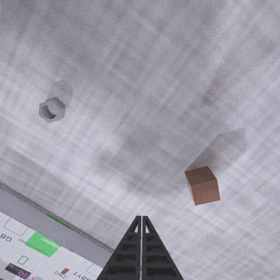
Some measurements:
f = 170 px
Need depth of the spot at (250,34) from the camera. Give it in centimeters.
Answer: That's 9.8cm.
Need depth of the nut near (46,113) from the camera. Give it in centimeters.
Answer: Depth: 11.2cm.
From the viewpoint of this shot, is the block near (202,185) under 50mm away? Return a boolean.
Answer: false
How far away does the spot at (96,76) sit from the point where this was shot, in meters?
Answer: Estimated at 0.106m.
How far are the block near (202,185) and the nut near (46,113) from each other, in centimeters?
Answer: Estimated: 11.3cm.
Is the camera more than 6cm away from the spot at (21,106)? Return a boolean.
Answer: true
